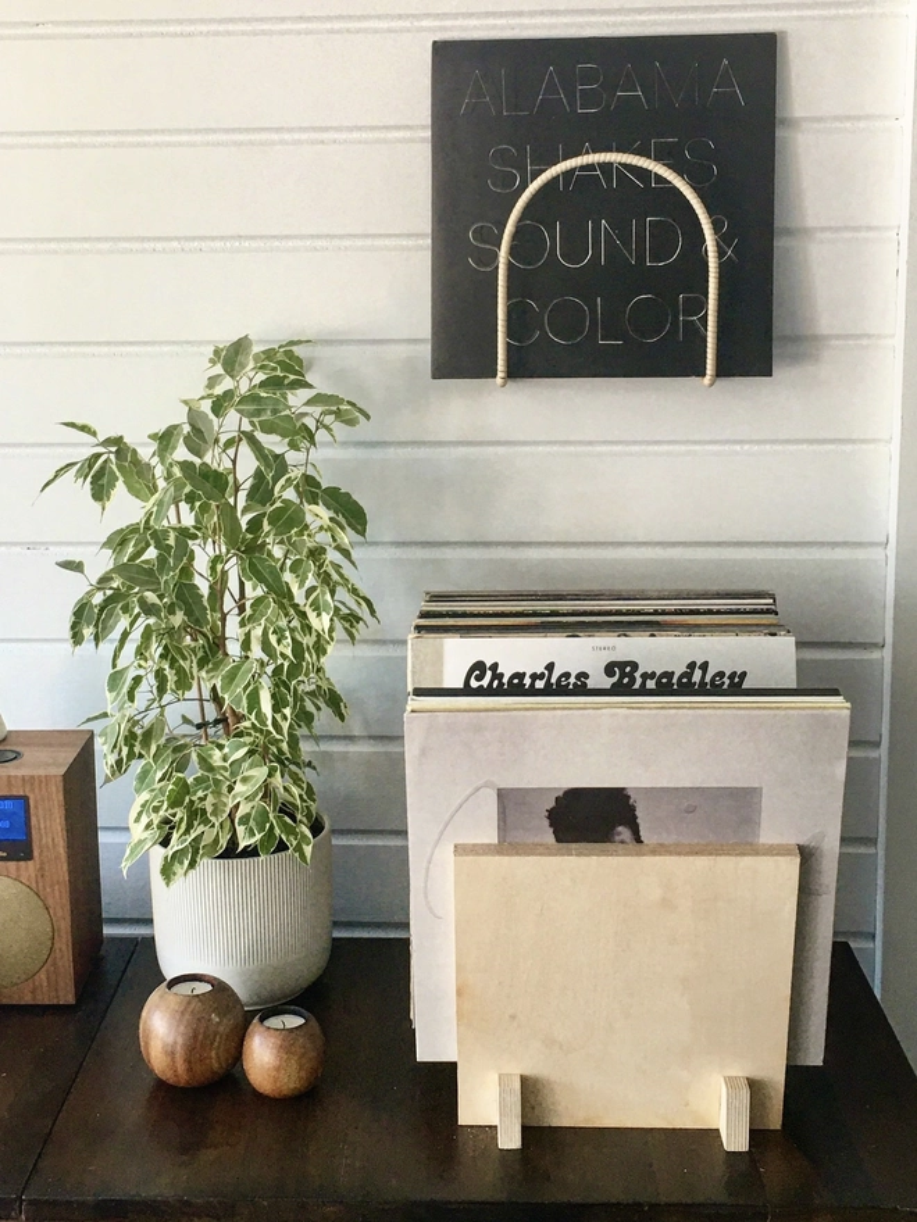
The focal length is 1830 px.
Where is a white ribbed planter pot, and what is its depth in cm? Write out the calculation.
Pixel: (248, 921)
Opposite edges: (153, 926), (329, 917)
Apparent size = sqrt((329 - 153)^2 + (926 - 917)^2) = 176 px
Actual size ≈ 14.4 cm
Depth = focal length * actual size / apparent size = 1830 * 14.4 / 176 = 149.7 cm
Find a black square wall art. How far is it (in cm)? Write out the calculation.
Pixel: (602, 214)
Opposite edges: (432, 353), (774, 53)
Apparent size = sqrt((774 - 432)^2 + (353 - 53)^2) = 455 px
Actual size ≈ 38.4 cm
Depth = focal length * actual size / apparent size = 1830 * 38.4 / 455 = 154.4 cm
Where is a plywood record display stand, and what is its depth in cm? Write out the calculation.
Pixel: (624, 983)
Opposite edges: (457, 989), (791, 981)
Apparent size = sqrt((791 - 457)^2 + (989 - 981)^2) = 334 px
Actual size ≈ 24.5 cm
Depth = focal length * actual size / apparent size = 1830 * 24.5 / 334 = 134.2 cm
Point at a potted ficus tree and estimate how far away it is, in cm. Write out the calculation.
Pixel: (228, 664)
Opposite edges: (222, 347), (250, 1003)
Apparent size = sqrt((250 - 222)^2 + (1003 - 347)^2) = 657 px
Actual size ≈ 53.1 cm
Depth = focal length * actual size / apparent size = 1830 * 53.1 / 657 = 147.9 cm
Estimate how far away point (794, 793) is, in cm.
134.1
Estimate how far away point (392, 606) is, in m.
1.64
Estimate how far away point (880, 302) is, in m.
1.57
